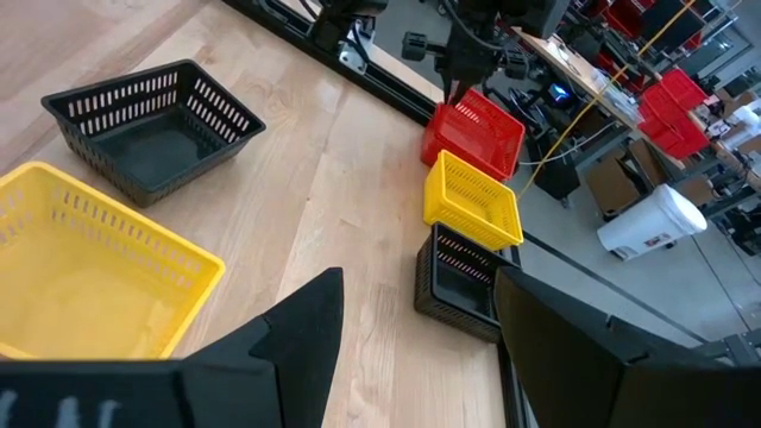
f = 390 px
(1) Which of the image's two halves, left or right, should you print if you want the part of the yellow basket at (109, 281) in the print?
Solution: Left
(2) Would rotating the camera to the right push the yellow basket at (109, 281) further from the centre of view?
Solution: Yes
